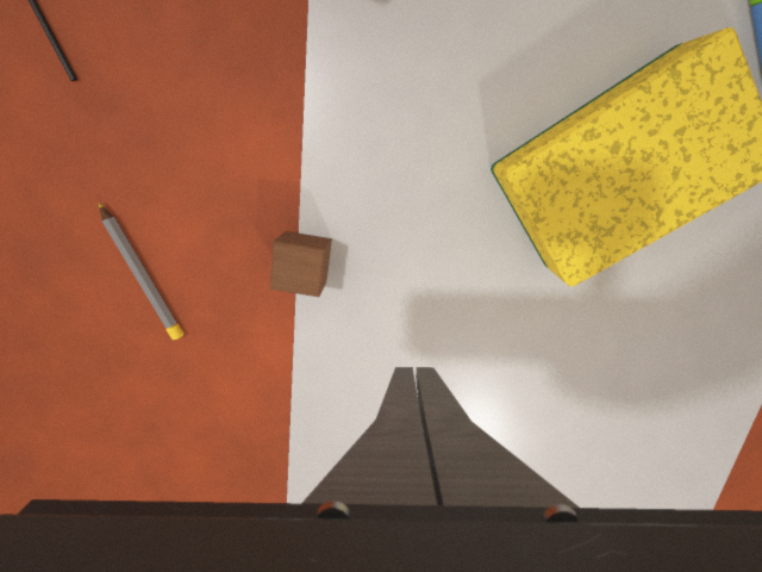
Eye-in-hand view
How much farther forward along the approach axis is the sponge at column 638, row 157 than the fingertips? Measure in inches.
Still 3.0 inches.
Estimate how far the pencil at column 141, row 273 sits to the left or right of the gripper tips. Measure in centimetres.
Should be 14.8 centimetres left.
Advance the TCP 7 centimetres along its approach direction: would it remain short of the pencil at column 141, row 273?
yes
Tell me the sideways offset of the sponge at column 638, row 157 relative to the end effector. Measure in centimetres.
10.0 centimetres right or so.
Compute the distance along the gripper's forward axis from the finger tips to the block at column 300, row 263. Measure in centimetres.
About 9.0 centimetres along the axis.
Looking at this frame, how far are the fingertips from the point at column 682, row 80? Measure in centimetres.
I estimate 16.3 centimetres.
